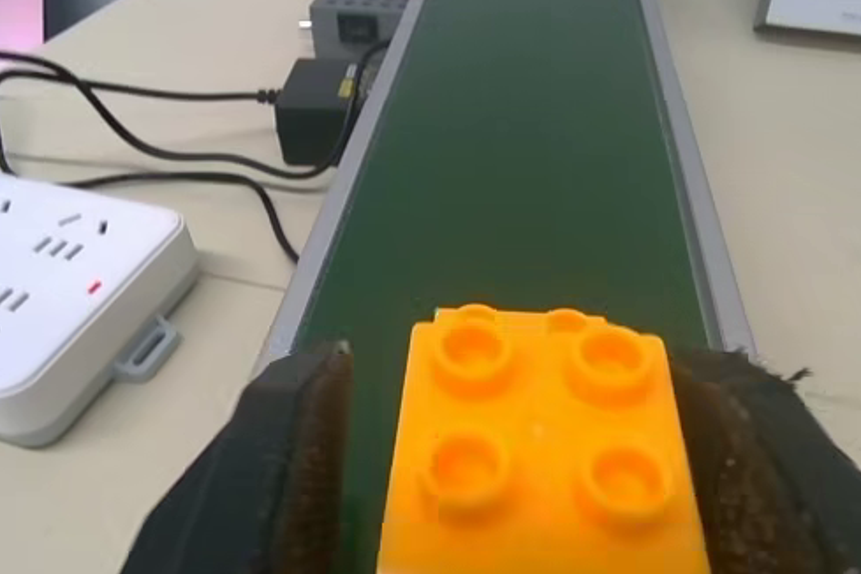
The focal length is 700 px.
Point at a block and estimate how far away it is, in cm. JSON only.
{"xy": [543, 518], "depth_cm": 7.3}
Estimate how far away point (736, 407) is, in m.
0.078
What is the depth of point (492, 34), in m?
0.249
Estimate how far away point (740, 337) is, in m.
0.139
